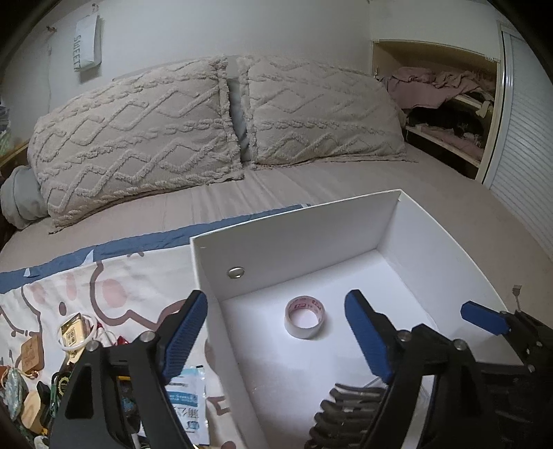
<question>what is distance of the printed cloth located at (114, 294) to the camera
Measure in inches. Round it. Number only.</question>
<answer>9</answer>
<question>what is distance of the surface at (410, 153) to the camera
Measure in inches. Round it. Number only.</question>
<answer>30</answer>
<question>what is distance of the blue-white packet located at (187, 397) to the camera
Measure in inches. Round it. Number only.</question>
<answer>6</answer>
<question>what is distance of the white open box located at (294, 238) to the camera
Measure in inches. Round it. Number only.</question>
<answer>9</answer>
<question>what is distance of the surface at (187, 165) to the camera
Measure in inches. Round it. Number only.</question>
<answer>20</answer>
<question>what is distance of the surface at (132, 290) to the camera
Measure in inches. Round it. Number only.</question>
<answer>9</answer>
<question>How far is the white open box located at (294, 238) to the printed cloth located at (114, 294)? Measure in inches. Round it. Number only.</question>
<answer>10</answer>
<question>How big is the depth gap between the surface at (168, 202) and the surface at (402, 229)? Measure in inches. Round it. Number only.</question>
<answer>9</answer>
